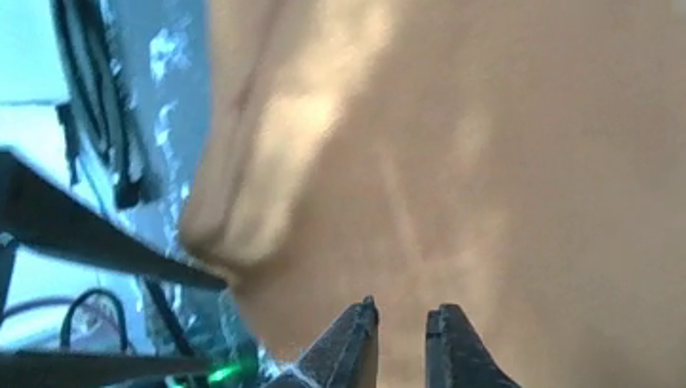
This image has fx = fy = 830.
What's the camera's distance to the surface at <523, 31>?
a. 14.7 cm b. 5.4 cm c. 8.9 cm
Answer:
a
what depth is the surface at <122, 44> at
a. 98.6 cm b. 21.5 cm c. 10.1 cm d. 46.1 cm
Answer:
d
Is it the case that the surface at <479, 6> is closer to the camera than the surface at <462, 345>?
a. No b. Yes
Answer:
a
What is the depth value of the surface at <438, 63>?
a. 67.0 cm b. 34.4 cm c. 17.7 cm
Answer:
c
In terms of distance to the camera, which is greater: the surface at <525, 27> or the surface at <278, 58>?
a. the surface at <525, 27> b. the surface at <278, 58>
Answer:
b
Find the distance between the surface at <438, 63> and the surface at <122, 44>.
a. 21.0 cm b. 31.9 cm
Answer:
b
